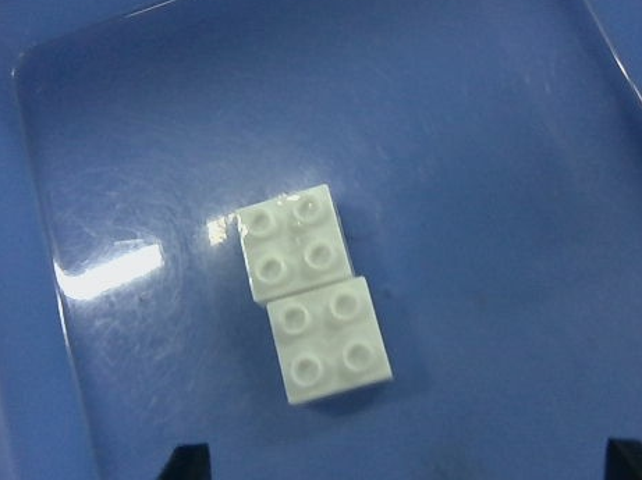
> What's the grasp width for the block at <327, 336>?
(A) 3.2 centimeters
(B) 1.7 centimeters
(A)
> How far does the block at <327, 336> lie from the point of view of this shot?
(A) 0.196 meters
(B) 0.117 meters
(A)
